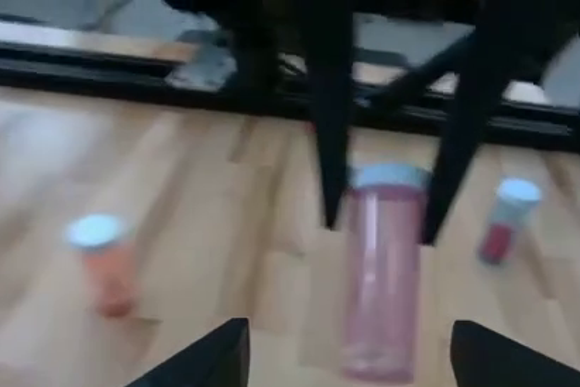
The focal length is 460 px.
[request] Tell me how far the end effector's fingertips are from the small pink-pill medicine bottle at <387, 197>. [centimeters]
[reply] ~4.2 centimeters
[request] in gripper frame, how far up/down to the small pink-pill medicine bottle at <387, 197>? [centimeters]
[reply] 2.8 centimeters up
